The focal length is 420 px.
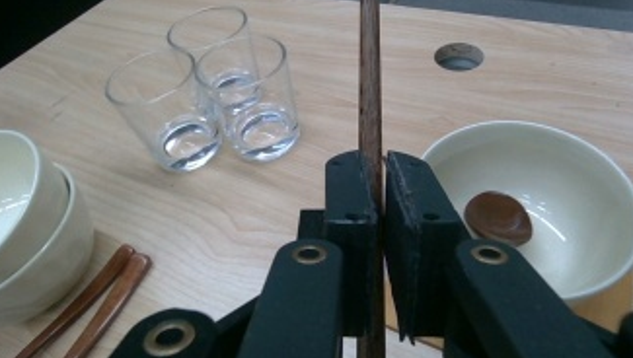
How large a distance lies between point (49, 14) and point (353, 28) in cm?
135.1

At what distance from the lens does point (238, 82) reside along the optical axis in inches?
14.97

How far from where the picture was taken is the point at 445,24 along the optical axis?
1.522 feet

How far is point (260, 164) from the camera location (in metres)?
0.37

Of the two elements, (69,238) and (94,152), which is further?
(94,152)

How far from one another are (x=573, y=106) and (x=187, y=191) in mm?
342

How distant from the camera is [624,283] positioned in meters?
0.25

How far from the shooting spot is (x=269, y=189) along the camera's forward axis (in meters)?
0.35

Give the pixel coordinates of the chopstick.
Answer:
(371,43)

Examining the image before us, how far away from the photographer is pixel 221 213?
0.34m

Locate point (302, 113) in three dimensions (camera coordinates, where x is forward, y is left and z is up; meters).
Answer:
(0.406, 0.013, 0.063)

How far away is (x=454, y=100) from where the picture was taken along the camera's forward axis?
1.261 ft

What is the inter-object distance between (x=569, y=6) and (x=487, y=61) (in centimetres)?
131.9

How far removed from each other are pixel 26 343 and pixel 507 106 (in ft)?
1.36

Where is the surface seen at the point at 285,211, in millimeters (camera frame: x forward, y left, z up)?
(336, 24, -25)

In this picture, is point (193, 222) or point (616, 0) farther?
point (616, 0)

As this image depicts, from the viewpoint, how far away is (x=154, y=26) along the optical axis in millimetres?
573

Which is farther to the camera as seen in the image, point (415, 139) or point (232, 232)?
point (415, 139)
